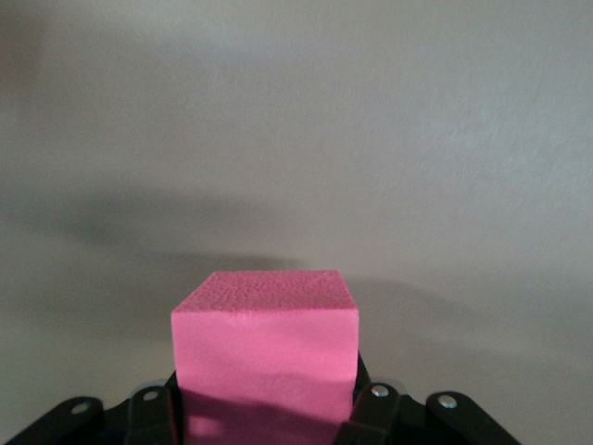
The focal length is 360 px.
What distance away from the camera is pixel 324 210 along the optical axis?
0.22 m

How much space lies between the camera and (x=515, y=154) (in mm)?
209

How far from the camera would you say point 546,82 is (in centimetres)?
20.2

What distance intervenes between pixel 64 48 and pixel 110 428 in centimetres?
23.2

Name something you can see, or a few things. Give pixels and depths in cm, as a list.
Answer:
- red block [265, 348]: 11.1 cm

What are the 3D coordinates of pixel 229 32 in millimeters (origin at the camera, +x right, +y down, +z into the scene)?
(-42, -116, 215)

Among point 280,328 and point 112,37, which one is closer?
point 280,328

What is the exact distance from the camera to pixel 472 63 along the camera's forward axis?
204mm

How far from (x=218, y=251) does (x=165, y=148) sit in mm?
74

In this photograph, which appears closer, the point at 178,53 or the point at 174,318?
the point at 174,318

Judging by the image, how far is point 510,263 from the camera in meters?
0.22

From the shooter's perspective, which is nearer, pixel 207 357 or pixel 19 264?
pixel 207 357

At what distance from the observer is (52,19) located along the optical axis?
0.738ft

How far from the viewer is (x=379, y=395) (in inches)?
4.33

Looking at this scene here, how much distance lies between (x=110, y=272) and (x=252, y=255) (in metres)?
0.10

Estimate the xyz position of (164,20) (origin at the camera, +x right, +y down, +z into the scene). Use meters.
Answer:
(-0.082, -0.125, 0.218)

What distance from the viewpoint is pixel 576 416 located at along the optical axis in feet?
0.74
